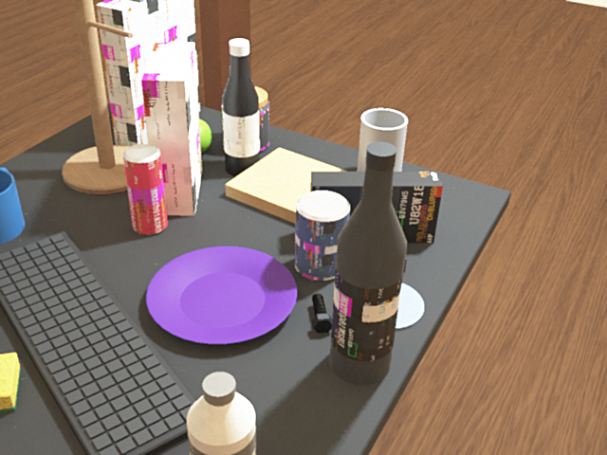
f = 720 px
- Depth comparison between the keyboard at (91, 352) and the bottle at (240, 113): which is farther?
- the bottle
- I want the one farther from the camera, point (20, 162) or the bolt at (321, 315).
- point (20, 162)
- Check which of point (444, 362) and the plate at (221, 295) is farther from the camera.
- point (444, 362)
- How far is point (56, 333) from me, looking through this camera? Roughly is fine. Write numbers in words.
- ninety centimetres
- In this picture, how far from the camera is point (514, 223)? Roughly is fine. Write numbers in words.
- two hundred seventy-three centimetres
